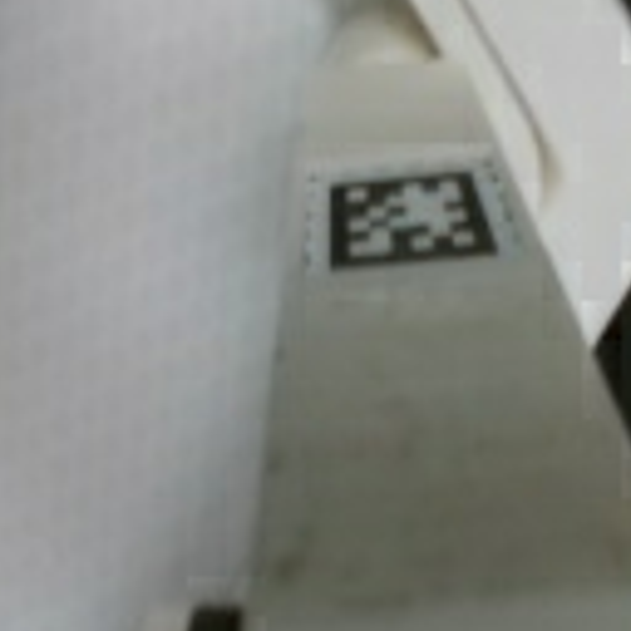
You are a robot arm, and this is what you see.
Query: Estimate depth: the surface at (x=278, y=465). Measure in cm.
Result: 7.3
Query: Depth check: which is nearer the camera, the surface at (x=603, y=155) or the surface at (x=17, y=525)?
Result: surface at (x=603, y=155)
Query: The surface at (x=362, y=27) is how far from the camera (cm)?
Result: 16.4
